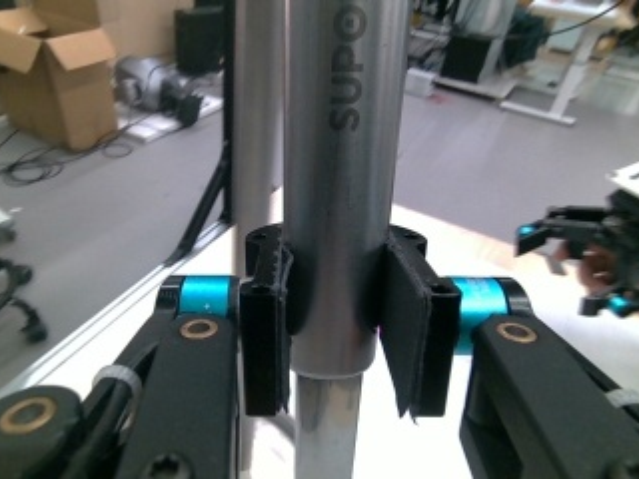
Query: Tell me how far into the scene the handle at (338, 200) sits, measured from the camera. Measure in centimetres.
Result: Somewhere near 8 centimetres.
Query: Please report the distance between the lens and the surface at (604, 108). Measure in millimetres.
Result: 3716 millimetres or so.
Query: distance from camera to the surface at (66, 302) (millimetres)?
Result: Somewhere near 1290 millimetres.
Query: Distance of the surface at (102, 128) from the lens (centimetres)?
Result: Depth: 210 centimetres.
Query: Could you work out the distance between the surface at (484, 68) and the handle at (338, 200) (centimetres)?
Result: Looks like 388 centimetres.
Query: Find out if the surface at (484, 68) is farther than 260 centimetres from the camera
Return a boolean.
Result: true
